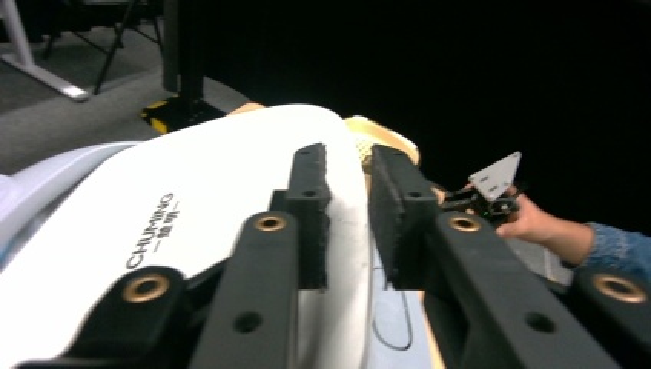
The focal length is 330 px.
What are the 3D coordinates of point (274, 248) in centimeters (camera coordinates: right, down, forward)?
(-1.1, 1.3, 6.8)

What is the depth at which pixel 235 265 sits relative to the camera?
6.4cm

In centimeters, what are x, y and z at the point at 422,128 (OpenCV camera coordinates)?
(35.6, -20.6, 122.0)

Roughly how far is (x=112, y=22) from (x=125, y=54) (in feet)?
1.141

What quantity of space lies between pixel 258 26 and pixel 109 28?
1555 millimetres

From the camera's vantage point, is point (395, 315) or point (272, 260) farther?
point (395, 315)

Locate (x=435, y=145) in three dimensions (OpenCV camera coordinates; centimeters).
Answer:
(40.4, -14.5, 122.8)

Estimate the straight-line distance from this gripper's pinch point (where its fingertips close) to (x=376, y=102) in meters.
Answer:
1.202

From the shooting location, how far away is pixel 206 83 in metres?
1.963

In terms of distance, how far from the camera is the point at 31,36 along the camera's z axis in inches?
72.47

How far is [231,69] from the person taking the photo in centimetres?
153.2

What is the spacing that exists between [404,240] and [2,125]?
1.920 m

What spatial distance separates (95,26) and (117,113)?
3.105 ft

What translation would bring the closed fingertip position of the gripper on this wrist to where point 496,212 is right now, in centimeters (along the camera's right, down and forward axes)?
(25.8, 4.8, 40.1)

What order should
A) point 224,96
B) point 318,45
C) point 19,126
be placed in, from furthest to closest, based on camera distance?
point 224,96 > point 19,126 > point 318,45

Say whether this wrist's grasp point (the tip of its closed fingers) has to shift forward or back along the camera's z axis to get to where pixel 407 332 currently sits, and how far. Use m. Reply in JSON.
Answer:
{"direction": "forward", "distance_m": 0.044}

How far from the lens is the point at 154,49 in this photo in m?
2.209

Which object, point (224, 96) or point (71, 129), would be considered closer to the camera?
point (71, 129)

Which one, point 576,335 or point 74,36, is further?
point 74,36

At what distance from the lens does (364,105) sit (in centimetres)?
128.2

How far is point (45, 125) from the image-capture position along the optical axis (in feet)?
4.786

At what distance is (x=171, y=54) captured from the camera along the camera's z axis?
1520 mm

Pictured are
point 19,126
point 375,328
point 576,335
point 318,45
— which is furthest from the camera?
point 19,126

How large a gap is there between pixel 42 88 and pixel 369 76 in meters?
1.613

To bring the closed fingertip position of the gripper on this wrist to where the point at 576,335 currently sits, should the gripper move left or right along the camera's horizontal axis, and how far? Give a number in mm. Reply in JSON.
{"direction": "right", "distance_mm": 32}

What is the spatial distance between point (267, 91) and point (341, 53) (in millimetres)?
406

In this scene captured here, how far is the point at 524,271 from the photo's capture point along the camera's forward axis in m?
0.062
